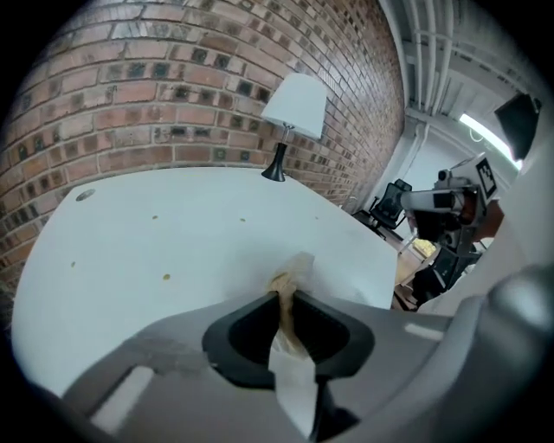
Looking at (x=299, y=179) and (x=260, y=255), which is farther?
(x=299, y=179)

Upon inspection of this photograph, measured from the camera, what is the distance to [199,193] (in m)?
0.259

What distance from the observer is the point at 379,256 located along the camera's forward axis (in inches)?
10.79

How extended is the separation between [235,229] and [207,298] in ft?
0.382

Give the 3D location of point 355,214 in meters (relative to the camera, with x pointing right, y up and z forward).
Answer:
(1.653, 0.272, 2.674)

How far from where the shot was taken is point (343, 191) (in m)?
1.365

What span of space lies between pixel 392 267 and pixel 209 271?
14.83 inches

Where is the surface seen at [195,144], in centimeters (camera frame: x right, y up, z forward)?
(-27.2, 25.9, 33.2)

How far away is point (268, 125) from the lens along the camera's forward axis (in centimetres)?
44.3

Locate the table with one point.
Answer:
(131, 251)

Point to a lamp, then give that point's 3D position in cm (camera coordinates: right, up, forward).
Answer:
(293,121), at (3.3, 28.9, 30.2)

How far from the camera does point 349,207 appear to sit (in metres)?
1.947

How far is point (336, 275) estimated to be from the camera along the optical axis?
19.2 centimetres

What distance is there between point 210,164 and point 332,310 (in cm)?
51.7

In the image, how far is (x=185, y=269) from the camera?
129 mm

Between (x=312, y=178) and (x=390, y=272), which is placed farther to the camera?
(x=312, y=178)

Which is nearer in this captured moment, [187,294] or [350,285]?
[187,294]

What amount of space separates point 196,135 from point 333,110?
2.359 ft

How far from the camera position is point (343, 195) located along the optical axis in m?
1.434
